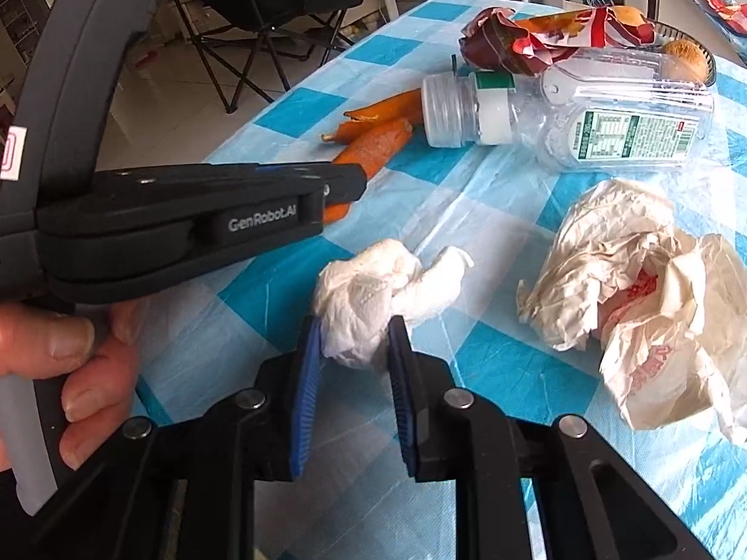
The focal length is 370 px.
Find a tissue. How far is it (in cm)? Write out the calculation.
Position in the image: (359, 295)
Opposite edges: (351, 259), (415, 324)
Span in pixels = sqrt((415 - 351)**2 + (324 - 259)**2) = 91 px
True span ~ 3.1 cm
Distance from the camera = focal length * true span / span in pixels = 370 * 3.1 / 91 = 12.6 cm
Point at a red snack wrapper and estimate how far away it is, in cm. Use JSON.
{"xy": [497, 42], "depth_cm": 13.8}
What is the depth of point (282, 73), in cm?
91.5
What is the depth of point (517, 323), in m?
0.127
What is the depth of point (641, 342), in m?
0.084
